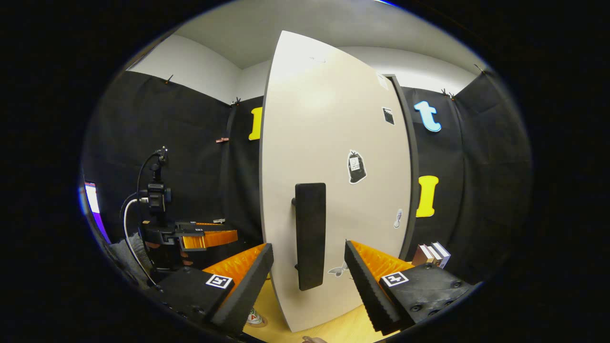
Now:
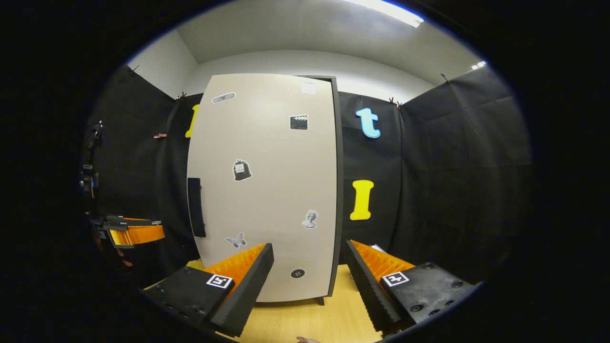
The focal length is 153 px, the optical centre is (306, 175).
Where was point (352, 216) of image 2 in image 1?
[417, 213]
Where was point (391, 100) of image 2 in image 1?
[443, 91]
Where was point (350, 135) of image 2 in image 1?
[414, 130]
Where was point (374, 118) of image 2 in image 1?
[433, 111]
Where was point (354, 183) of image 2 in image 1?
[420, 178]
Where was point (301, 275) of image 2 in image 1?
hidden
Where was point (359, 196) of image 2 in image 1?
[424, 192]
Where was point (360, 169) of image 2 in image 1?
[426, 165]
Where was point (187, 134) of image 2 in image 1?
[250, 137]
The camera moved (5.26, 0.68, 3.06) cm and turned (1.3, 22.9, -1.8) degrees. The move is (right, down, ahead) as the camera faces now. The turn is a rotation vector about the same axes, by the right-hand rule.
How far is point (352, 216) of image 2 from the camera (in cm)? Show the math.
Same point in image 1: (417, 213)
Lens distortion: too large to triangulate
Depth by eye ≈ 86.7 cm
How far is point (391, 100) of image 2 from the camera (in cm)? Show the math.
Same point in image 1: (443, 91)
Lens distortion: too large to triangulate
Depth by eye ≈ 95.4 cm
